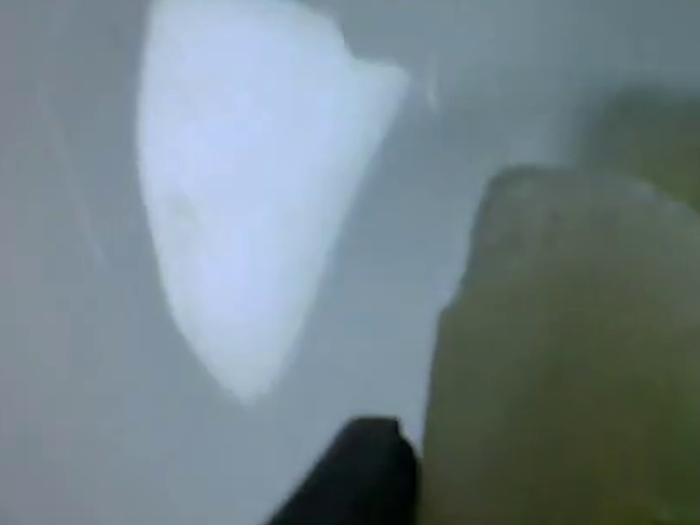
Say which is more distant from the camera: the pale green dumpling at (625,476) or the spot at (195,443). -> the spot at (195,443)
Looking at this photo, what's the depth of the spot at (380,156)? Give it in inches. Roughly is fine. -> about 6 inches
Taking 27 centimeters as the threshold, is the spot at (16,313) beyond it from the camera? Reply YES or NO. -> NO
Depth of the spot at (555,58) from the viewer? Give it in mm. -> about 147 millimeters
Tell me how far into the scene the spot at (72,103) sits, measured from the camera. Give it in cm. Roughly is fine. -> about 15 centimeters
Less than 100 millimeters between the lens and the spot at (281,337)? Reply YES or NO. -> NO
